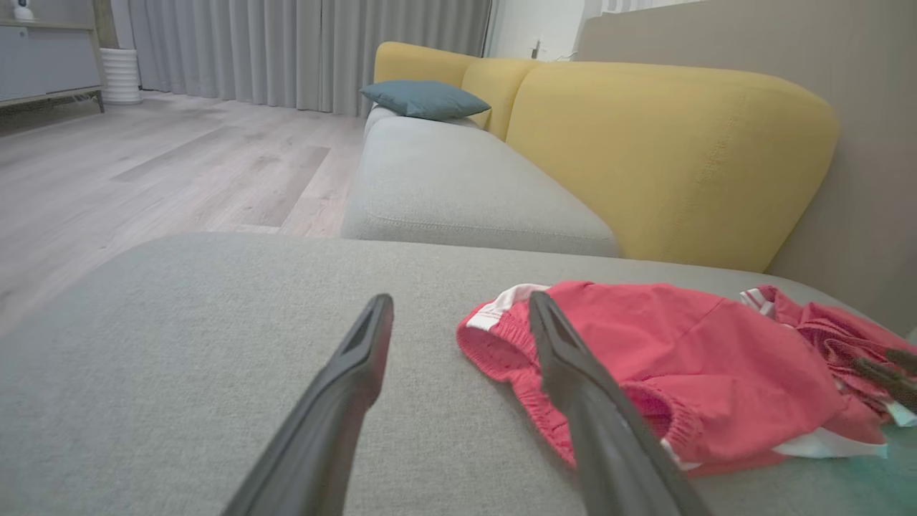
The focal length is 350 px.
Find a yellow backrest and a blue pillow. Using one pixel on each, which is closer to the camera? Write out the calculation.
Yellow backrest: pixel (689, 149), depth ≈ 63.2 cm
Blue pillow: pixel (421, 99), depth ≈ 155.5 cm
Comparison: 63.2 < 155.5
Answer: yellow backrest
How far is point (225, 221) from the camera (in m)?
1.178
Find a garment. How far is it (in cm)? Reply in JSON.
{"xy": [695, 355], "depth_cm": 27.5}
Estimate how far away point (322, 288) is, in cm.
33.3
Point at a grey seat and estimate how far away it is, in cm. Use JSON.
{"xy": [160, 366], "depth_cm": 23.2}
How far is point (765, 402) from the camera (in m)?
0.243
